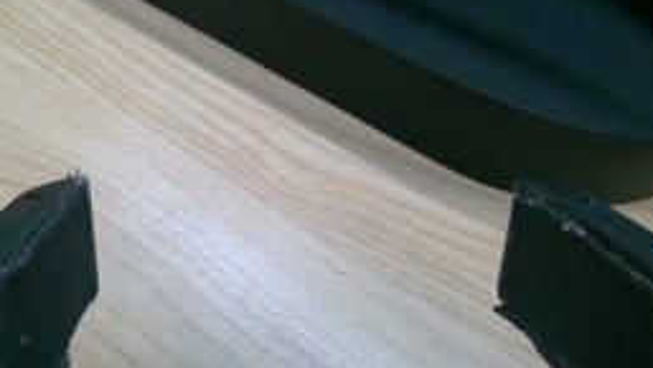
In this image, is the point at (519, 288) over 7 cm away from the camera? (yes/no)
Yes.
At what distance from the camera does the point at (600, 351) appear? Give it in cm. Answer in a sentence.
From the lens, the point at (600, 351) is about 7.9 cm away.
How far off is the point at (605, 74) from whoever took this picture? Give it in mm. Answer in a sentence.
Relative to the camera, the point at (605, 74) sits at a depth of 221 mm.
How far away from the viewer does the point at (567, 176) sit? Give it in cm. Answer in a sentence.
From the lens, the point at (567, 176) is about 16.7 cm away.
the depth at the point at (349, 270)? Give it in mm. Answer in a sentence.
Along the camera's viewing axis, the point at (349, 270) is 145 mm out.
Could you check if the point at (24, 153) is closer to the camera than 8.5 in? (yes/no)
Yes.
